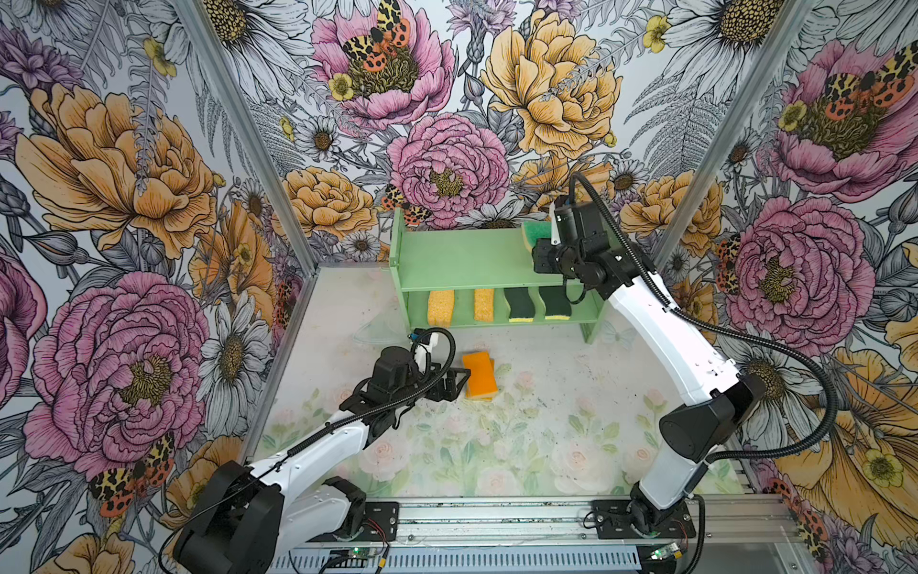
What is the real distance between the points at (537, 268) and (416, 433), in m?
0.493
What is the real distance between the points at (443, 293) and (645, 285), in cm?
54.7
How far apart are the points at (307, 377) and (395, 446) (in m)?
0.315
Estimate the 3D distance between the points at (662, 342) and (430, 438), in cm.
58.6
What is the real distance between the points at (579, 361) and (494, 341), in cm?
24.3
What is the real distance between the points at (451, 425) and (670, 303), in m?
0.592
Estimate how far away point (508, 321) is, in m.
0.931
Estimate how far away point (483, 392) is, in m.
0.880
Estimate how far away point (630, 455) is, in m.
0.840
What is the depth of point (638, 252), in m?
0.533
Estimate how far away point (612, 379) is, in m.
0.972
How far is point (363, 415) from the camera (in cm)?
57.0
